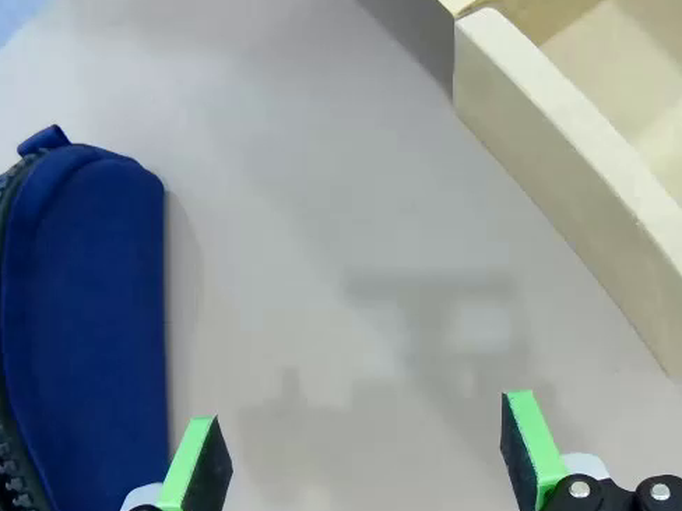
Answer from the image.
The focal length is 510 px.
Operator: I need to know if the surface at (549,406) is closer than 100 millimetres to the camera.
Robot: No
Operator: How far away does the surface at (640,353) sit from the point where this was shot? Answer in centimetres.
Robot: Somewhere near 22.2 centimetres.
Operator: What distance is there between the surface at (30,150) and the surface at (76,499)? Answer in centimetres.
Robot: The distance is about 17.2 centimetres.
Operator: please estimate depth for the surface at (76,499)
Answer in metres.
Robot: Approximately 0.197 metres.
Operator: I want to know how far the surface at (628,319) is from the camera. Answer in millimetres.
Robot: Looks like 225 millimetres.
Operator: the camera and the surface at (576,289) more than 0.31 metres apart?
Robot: No
